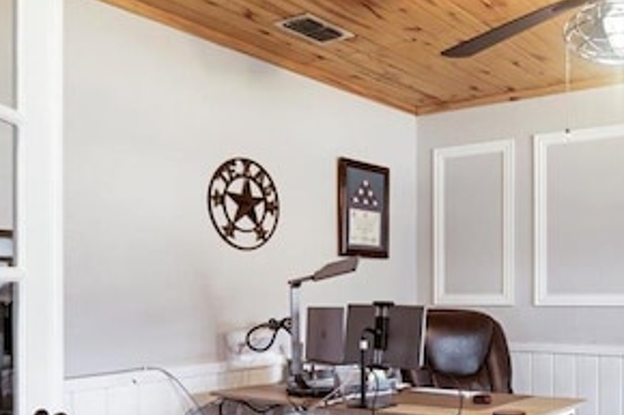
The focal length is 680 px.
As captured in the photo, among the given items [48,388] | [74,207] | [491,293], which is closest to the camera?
[48,388]

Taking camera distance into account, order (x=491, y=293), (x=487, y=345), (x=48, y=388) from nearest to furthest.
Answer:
1. (x=48, y=388)
2. (x=487, y=345)
3. (x=491, y=293)

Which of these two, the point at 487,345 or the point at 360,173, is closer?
the point at 487,345

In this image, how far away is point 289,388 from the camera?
2910mm

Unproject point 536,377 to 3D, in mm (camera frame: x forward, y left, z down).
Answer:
(3654, -1282, 970)

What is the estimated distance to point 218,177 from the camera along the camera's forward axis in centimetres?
325

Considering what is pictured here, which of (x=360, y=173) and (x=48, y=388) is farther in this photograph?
(x=360, y=173)

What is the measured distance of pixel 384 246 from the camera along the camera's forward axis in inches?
161

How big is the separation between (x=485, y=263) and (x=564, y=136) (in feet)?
2.91

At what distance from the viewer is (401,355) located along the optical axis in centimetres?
269

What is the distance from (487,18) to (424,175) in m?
1.59

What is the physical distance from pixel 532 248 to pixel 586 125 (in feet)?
2.47

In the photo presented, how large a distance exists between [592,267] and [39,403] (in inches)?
112

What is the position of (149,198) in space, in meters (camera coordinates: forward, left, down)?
(2.98, 0.63, -0.02)

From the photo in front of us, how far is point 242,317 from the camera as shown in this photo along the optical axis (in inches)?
129

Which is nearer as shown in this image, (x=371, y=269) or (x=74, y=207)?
(x=74, y=207)

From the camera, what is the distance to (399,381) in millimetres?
3125

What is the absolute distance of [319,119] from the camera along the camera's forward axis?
12.4ft

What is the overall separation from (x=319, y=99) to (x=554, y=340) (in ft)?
6.11

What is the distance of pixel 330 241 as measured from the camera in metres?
3.75

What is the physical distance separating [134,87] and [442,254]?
81.7 inches

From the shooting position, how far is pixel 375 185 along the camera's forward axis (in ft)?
13.4

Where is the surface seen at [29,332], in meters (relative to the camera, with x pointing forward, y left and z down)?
(1.67, 0.62, 0.29)
